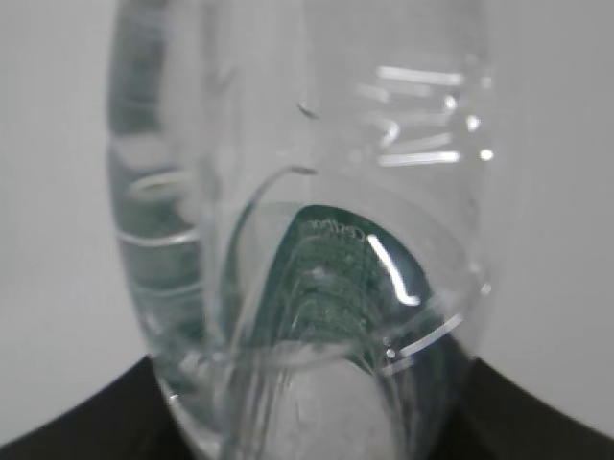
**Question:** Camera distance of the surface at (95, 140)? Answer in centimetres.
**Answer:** 33.1 cm

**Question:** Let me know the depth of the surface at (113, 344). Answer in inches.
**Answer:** 15.0 in

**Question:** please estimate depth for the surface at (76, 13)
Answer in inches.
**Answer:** 11.8 in

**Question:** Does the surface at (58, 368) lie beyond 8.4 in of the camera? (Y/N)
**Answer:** Y

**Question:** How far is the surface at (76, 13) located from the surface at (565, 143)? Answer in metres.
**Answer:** 0.339 m

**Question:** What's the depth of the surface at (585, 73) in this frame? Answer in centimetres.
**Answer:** 34.3 cm

